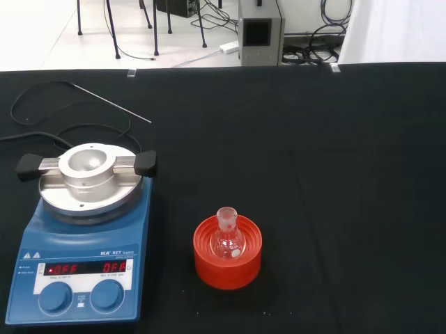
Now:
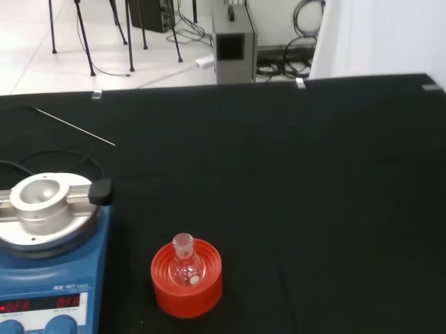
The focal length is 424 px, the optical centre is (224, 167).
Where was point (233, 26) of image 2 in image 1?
[260, 11]
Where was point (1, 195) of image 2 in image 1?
[48, 162]
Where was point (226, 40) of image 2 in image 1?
[253, 25]
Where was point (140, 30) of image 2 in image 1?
[165, 13]
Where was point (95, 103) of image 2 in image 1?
[131, 81]
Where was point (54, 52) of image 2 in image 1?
[80, 34]
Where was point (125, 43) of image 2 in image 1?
[149, 27]
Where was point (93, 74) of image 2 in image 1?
[117, 57]
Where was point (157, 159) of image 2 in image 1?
[193, 137]
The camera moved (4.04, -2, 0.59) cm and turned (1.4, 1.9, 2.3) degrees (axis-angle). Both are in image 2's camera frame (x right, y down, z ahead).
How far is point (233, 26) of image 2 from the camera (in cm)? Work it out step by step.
Same point in image 1: (260, 11)
Lens distortion: small
Corrected for the turn = (260, 11) rotated by (-1.4, -1.9, -2.3) degrees = (240, 22)
Shift in x = 240 - 233 = 7 px, too small to triangulate
Depth ≈ 235.6 cm
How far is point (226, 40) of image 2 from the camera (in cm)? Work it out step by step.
Same point in image 1: (253, 25)
Lens distortion: small
Corrected for the turn = (253, 25) rotated by (-1.4, -1.9, -2.3) degrees = (233, 36)
Shift in x = 233 - 226 = 7 px, too small to triangulate
Depth ≈ 230.8 cm
